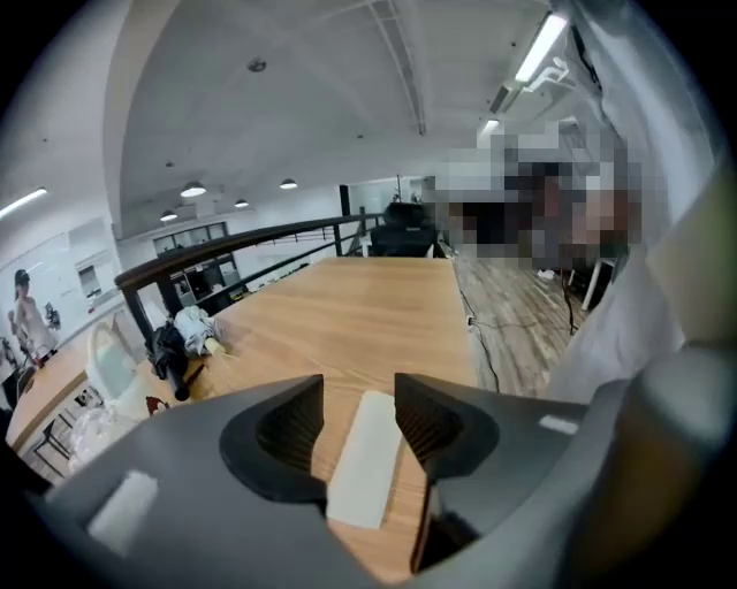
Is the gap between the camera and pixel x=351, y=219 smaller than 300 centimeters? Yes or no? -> yes
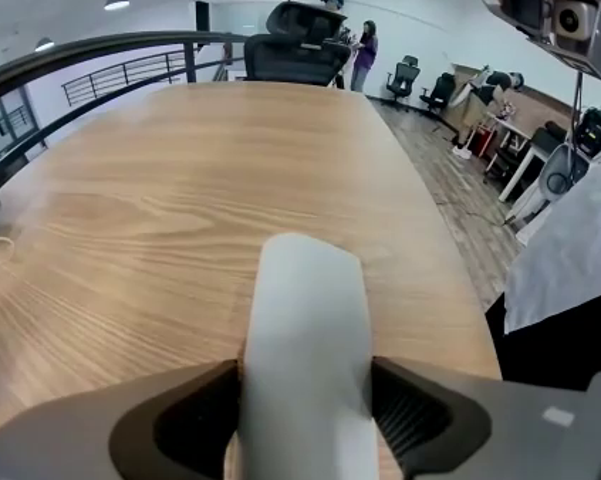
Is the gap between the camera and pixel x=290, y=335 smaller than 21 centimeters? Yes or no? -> yes
